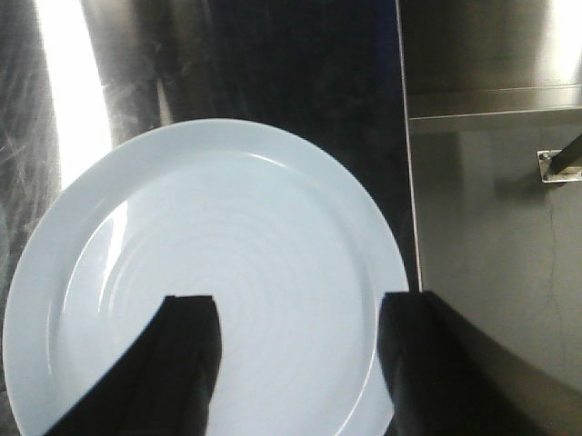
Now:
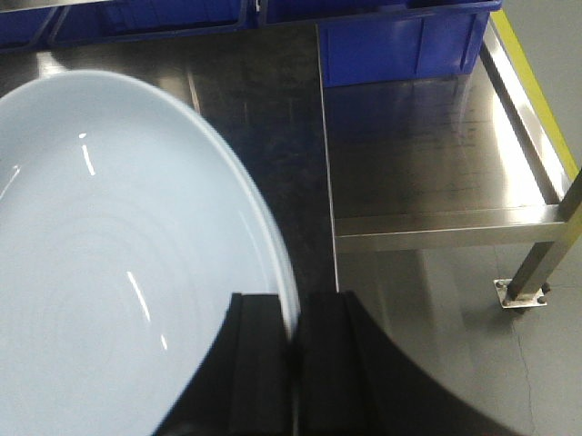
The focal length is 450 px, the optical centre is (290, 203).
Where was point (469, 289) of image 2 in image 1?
[506, 158]
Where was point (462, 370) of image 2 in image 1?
[489, 241]
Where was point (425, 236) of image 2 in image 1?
[476, 121]
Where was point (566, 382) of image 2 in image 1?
out of view
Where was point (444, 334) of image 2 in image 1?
[473, 206]
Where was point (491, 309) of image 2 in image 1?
[525, 179]
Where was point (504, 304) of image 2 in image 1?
[544, 179]
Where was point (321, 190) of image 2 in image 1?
[400, 165]
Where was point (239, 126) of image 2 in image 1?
[273, 49]
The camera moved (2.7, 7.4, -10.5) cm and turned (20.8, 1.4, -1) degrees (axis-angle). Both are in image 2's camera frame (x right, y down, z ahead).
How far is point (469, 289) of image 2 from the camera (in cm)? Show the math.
Match in image 1: (506, 158)
Lens distortion: small
With the camera's turn undone = (506, 158) rotated by (-20.8, -1.4, 1) degrees = (498, 328)
Shift in y = 328 - 289 = 39 px
Pixels from centre = 328 - 203 = 125 px
Depth = (focal length × move down - pixels from centre × move ahead) / shift = (450 × 7.4 - 125 × (-10.5)) / 39 = (3330 - (-1312.5)) / 39 = 4642.5 / 39 = 119.0 cm
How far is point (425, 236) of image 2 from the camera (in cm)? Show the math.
Match in image 1: (476, 121)
Lens distortion: small
With the camera's turn undone = (476, 121) rotated by (-20.8, -1.4, 1) degrees = (463, 289)
Shift in y = 289 - 236 = 53 px
Pixels from centre = 289 - 203 = 86 px
Depth = (focal length × move down - pixels from centre × move ahead) / shift = (450 × 7.4 - 86 × (-10.5)) / 53 = (3330 - (-903)) / 53 = 4233 / 53 = 79.9 cm
